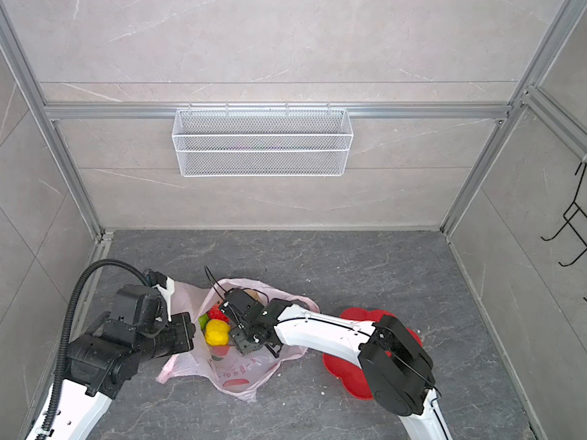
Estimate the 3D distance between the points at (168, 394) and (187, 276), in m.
0.36
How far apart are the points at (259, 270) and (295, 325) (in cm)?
49.5
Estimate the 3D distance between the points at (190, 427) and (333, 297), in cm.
51.5
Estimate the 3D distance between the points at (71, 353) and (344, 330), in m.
0.39
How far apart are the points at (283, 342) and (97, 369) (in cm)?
33.0
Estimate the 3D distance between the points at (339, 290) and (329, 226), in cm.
28.2
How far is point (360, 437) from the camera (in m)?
0.82
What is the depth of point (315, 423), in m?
0.84
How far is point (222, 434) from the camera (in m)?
0.83
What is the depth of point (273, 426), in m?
0.84
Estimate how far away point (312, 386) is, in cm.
89.7
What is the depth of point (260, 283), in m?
0.84
